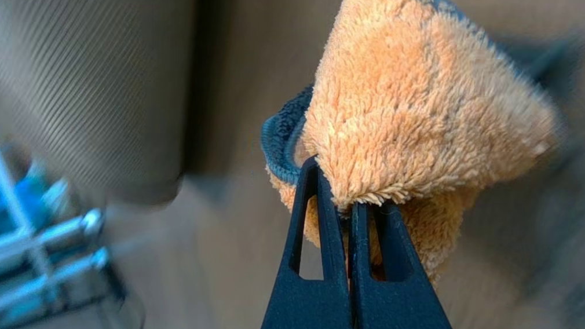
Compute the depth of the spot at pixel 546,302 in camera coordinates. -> Roughly 0.172 meters from the viewpoint.
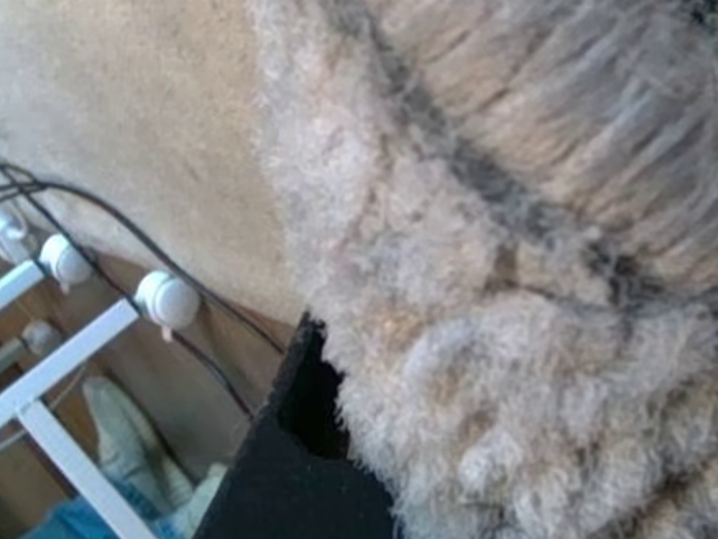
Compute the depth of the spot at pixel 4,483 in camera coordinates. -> Roughly 1.696 meters from the viewpoint.
